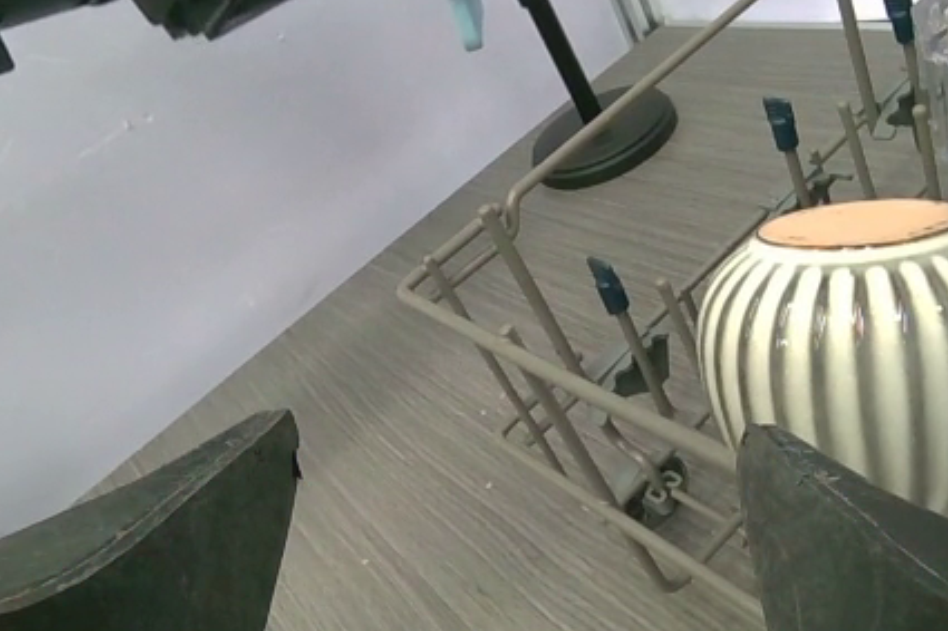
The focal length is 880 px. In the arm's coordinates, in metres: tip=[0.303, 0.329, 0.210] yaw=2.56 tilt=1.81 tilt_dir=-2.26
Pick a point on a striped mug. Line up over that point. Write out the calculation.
Striped mug: at (846, 319)
Going straight down, the gripper lands: below the image
Error right in the image ≈ 0.066 m
Error up in the image ≈ 0.069 m
Image right, in the arm's axes = (cos(yaw), sin(yaw)) = (cos(2.56), sin(2.56)) = (-0.836, 0.549)
Image up, in the arm's axes = (-sin(yaw), cos(yaw)) = (-0.549, -0.836)
Move = error right × image right + error up × image up = 0.066 × (-0.836, 0.549) + 0.069 × (-0.549, -0.836) = (-0.093, -0.021) m
Goal = tip + move = (0.303, 0.329) + (-0.093, -0.021) = (0.210, 0.308) m
Length of the move = √((-0.093)² + (-0.021)²) = 0.095 m
Already lined up (within 0.02 m)? 0.095 ≥ 0.02, so no
